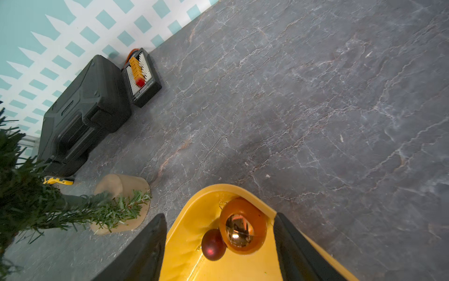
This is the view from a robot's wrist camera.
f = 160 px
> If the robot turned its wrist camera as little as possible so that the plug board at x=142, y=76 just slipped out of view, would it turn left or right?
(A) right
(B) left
A
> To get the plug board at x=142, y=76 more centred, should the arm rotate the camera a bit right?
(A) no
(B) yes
A
